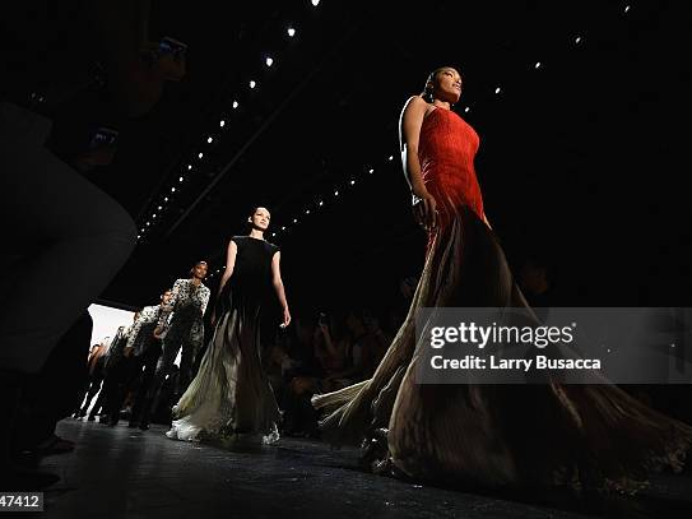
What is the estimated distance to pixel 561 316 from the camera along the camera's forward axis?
394 centimetres

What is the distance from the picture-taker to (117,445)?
2.62m

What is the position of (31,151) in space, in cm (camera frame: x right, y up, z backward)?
(-65, 22, -95)

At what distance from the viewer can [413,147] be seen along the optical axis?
220 centimetres

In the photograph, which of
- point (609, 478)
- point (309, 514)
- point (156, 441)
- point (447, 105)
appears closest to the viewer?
point (309, 514)

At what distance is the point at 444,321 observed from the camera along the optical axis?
6.20 ft

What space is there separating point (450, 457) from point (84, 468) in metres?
1.30

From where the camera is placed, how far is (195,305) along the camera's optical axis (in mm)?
5349

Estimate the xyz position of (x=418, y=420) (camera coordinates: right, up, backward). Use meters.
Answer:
(0.27, -0.60, -1.72)

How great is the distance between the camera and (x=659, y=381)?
4047 millimetres

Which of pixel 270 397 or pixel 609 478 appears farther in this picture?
pixel 270 397

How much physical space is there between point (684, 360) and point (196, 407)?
4.15 metres

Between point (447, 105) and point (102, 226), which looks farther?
point (447, 105)

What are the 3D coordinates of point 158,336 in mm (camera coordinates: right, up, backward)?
(-2303, -939, -5649)

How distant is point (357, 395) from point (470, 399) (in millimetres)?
579

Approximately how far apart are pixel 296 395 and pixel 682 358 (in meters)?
4.21

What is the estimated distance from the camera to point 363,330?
6204 millimetres

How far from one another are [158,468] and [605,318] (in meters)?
4.27

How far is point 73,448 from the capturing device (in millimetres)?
2219

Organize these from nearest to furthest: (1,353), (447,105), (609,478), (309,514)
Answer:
1. (1,353)
2. (309,514)
3. (609,478)
4. (447,105)

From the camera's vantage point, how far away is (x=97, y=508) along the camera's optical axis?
106 centimetres

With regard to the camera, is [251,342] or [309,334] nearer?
[251,342]

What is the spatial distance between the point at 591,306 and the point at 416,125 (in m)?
3.78
